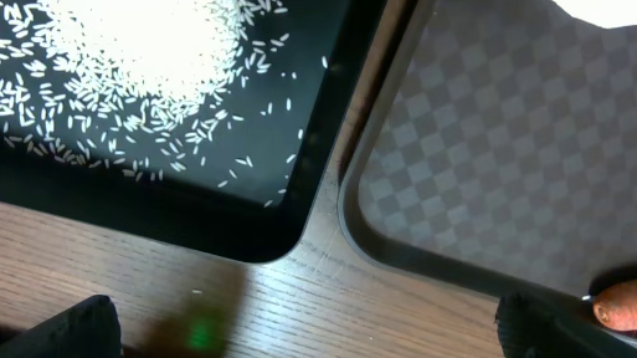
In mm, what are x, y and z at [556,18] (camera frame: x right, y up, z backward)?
(127, 86, -216)

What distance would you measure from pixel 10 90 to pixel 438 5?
0.228 m

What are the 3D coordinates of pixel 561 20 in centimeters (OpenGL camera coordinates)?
(13.0, 8.5, -21.7)

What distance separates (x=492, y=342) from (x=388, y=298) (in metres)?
0.089

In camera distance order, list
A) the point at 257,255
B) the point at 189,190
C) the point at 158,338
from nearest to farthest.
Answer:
the point at 257,255, the point at 189,190, the point at 158,338

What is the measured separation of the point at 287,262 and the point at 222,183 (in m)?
0.066

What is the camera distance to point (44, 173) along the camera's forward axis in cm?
21.9

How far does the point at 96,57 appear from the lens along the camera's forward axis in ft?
0.663

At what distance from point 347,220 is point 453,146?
0.076 meters

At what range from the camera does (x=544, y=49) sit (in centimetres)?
22.1

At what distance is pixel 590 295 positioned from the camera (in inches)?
11.12

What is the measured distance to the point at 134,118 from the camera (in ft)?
0.704

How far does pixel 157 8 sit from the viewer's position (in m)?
0.196

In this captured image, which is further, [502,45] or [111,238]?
[111,238]

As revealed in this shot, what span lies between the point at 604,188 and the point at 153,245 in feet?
0.923

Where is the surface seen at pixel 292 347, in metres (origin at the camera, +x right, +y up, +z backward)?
(-0.018, -0.117, -0.281)

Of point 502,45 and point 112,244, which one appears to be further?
point 112,244

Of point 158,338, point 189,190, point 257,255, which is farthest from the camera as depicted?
point 158,338

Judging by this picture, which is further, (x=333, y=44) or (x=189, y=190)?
(x=189, y=190)

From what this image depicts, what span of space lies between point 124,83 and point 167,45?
31mm

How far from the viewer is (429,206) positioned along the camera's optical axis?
0.816 feet

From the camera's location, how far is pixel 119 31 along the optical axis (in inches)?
7.81

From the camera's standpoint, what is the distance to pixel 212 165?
0.749ft
